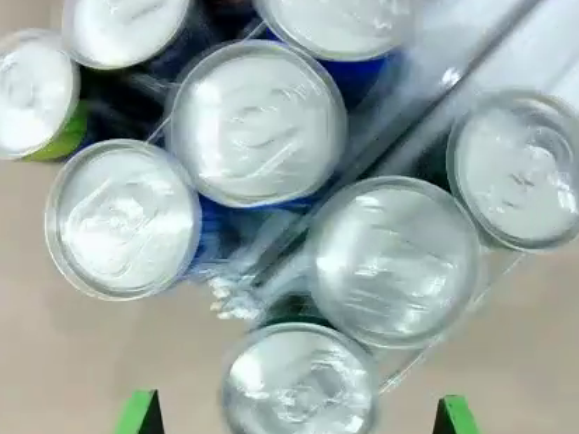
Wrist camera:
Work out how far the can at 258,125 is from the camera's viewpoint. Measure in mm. 149mm.
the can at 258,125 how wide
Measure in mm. 55mm.
